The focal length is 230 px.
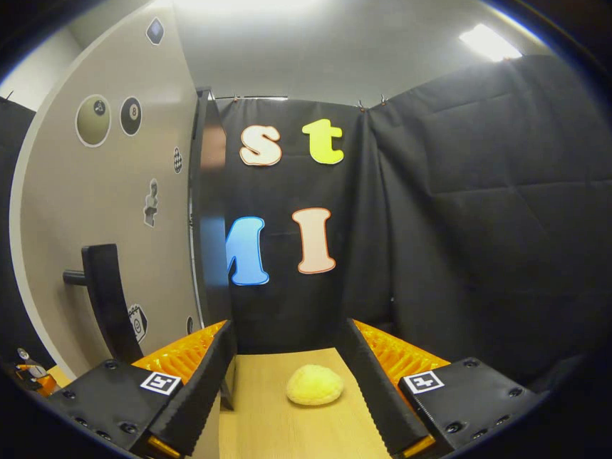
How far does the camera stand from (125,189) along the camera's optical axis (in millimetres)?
149

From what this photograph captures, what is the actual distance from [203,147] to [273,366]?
840 mm

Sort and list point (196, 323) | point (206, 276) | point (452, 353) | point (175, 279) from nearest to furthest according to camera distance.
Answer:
point (175, 279), point (196, 323), point (206, 276), point (452, 353)

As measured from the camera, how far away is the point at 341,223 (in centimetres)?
96.6

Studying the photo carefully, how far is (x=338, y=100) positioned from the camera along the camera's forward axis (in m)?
1.20

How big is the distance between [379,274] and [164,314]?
84.8 cm

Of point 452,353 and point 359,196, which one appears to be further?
point 359,196

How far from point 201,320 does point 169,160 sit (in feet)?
1.05

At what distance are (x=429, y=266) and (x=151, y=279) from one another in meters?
0.83

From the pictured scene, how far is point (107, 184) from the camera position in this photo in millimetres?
122

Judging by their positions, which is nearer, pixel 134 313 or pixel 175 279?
pixel 134 313

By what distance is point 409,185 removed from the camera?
833mm

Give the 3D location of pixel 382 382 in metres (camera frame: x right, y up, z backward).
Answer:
(0.034, -0.071, -0.070)

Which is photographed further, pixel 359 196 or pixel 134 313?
pixel 359 196

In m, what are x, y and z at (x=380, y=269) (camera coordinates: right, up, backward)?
(0.314, -0.187, -0.910)

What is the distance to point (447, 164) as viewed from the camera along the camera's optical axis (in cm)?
68.3

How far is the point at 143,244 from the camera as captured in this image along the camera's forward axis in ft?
0.61

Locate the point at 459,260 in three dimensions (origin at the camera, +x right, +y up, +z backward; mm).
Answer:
(526, -118, -644)

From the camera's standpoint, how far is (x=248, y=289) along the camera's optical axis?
86.0 centimetres

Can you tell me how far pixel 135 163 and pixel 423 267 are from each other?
881mm

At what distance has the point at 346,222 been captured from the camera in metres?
0.97

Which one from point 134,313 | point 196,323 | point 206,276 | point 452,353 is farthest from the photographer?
point 452,353

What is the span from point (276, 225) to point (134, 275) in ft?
2.46
